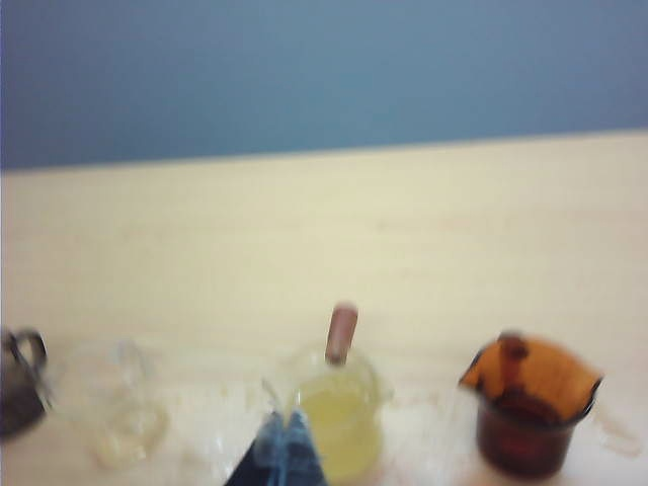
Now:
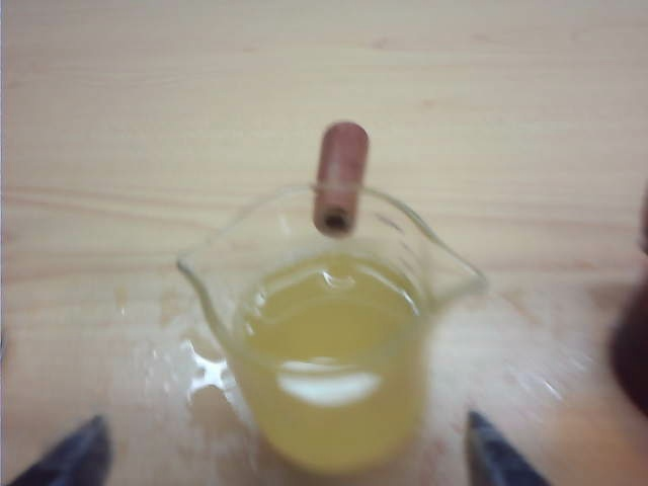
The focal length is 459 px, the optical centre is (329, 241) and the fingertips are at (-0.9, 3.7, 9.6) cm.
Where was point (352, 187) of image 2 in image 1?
[344, 345]
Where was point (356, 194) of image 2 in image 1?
[344, 349]
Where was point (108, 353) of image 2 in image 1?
[220, 425]
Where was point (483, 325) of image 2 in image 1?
[414, 413]
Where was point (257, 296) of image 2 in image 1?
[298, 396]
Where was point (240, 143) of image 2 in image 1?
[286, 299]
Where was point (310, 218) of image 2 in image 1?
[325, 353]
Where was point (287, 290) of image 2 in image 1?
[313, 394]
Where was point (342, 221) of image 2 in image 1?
[339, 360]
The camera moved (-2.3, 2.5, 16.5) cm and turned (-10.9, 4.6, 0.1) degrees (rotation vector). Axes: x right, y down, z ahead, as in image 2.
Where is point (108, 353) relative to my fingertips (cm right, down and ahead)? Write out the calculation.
In image 1: (220, 425)
Lens distortion: small
Without the rotation = (220, 425) rotated by (10.9, -4.6, -0.1) degrees = (188, 333)
Shift in x = 188 - 108 = 80 px
Pixels from centre = 188 - 329 = -141 px
Depth = (focal length * move right - pixels from centre * move ahead) / shift = (459 * (-2.3) - (-141) * 16.5) / 80 = (-1055.7 - (-2326.5)) / 80 = 1270.8 / 80 = 15.9 cm
Right of the camera = (x - centre x) * depth / focal length = (108 - 329) * 15.9 / 459 = -7.7 cm
Down from the camera = (y - centre y) * depth / focal length = (353 - 241) * 15.9 / 459 = 3.9 cm
Offset = (right, down, depth) - fingertips = (-7.7, 3.9, 15.9) - (-0.9, 3.7, 9.6) = (-6.8, 0.2, 6.3) cm
Between the fingers? no
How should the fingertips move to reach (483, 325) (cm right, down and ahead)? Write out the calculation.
In image 1: (414, 413)
Lens distortion: small
Without the rotation = (414, 413) rotated by (10.9, -4.6, -0.1) degrees = (373, 318)
Shift in x = 373 - 483 = -110 px
Pixels from centre = 373 - 329 = 44 px
Depth = (focal length * move right - pixels from centre * move ahead) / shift = (459 * (-2.3) - 44 * 16.5) / (-110) = (-1055.7 - 726) / (-110) = -1781.7 / (-110) = 16.2 cm
Right of the camera = (x - centre x) * depth / focal length = (483 - 329) * 16.2 / 459 = 5.4 cm
Down from the camera = (y - centre y) * depth / focal length = (325 - 241) * 16.2 / 459 = 3.0 cm
Offset = (right, down, depth) - fingertips = (5.4, 3.0, 16.2) - (-0.9, 3.7, 9.6) = (6.3, -0.7, 6.6) cm
Between the fingers? no
